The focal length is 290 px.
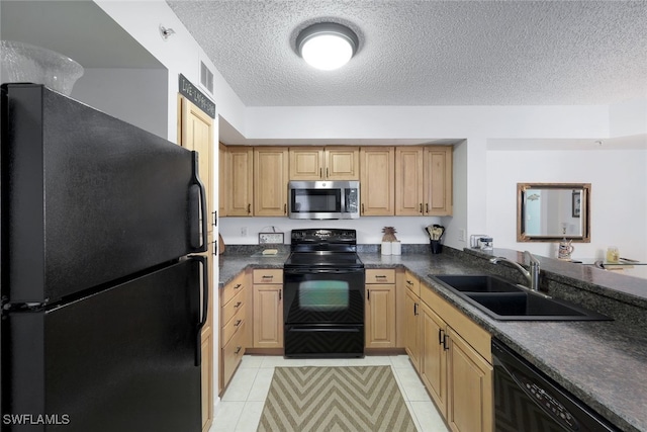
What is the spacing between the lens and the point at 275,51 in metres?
1.86

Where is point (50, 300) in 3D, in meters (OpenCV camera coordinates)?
(-0.47, 0.15, 0.49)

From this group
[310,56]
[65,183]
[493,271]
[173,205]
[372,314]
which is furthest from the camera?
[372,314]

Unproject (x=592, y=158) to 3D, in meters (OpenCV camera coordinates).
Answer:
(3.24, -0.69, 3.44)

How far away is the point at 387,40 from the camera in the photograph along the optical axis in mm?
1749

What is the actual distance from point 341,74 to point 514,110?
1.90 m

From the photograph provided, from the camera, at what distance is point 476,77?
2.25 meters

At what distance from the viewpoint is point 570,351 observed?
1048mm

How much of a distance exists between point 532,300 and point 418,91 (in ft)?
6.07

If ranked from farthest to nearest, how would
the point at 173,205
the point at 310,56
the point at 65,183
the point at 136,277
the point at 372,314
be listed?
1. the point at 372,314
2. the point at 310,56
3. the point at 173,205
4. the point at 136,277
5. the point at 65,183

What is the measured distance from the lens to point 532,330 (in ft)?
4.08

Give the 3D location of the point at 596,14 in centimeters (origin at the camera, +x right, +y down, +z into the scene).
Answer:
(146, -108, 153)

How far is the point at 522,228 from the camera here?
134 inches

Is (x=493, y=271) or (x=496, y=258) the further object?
(x=493, y=271)

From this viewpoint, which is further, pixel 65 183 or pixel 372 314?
pixel 372 314

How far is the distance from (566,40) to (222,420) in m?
3.30

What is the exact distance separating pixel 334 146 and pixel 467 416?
2.53 meters

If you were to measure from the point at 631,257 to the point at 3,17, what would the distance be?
18.2ft

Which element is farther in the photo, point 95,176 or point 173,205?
point 173,205

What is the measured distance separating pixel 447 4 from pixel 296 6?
2.53 ft

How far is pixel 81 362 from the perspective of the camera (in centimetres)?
55

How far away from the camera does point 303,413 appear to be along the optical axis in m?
2.01

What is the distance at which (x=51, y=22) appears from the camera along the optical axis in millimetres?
1068
